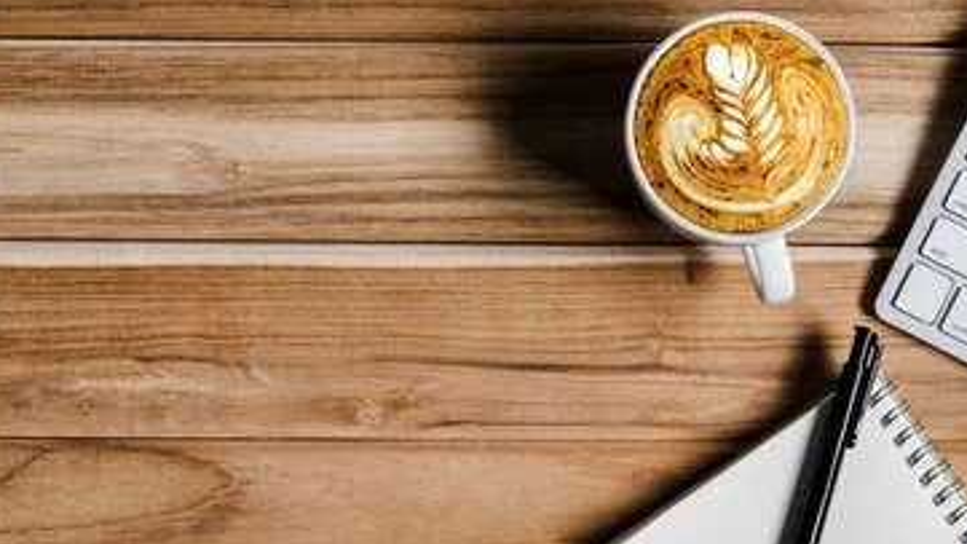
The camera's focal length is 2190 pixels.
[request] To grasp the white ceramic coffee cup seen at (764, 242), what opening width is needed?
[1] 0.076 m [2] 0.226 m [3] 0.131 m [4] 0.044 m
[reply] 1
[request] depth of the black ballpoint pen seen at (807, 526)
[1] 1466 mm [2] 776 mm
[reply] 2
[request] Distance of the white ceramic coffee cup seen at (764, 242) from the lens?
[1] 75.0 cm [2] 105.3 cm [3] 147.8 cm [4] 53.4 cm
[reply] 1
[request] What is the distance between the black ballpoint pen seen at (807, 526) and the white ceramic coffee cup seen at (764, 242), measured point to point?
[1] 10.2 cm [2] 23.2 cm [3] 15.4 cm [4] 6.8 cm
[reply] 1
